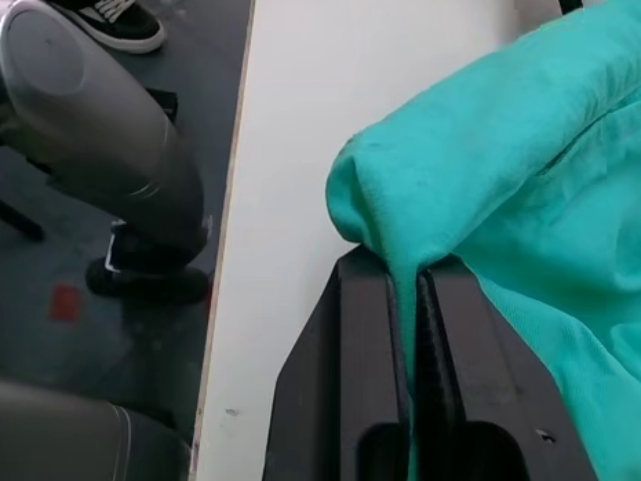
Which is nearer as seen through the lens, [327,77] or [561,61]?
[561,61]

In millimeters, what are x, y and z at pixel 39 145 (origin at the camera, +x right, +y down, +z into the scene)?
(-188, -64, 363)

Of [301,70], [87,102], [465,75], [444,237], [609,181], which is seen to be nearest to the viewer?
[444,237]

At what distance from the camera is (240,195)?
0.688ft

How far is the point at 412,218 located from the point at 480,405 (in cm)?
3.4

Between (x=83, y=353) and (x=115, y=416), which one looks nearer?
(x=115, y=416)

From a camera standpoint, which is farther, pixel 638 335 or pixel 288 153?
pixel 288 153

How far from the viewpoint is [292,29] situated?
0.24 meters

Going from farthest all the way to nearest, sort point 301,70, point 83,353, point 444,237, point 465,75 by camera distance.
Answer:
point 83,353 > point 301,70 > point 465,75 > point 444,237

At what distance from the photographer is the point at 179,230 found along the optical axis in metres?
0.62

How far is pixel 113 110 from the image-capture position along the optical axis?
0.39 m

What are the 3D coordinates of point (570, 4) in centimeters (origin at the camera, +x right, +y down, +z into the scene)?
(12.7, -12.0, 26.5)

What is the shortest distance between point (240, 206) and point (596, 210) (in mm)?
123

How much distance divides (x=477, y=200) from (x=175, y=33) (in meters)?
1.23

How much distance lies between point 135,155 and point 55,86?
0.319 ft

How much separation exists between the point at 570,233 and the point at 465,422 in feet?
0.33

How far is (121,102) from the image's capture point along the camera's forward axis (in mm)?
397

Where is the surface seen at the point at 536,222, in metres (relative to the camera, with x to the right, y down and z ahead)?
(0.058, -0.005, 0.143)

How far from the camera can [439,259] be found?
8.5 cm

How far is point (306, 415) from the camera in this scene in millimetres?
63

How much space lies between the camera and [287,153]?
0.22 metres

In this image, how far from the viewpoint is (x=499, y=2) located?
0.28 m

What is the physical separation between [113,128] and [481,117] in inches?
13.49
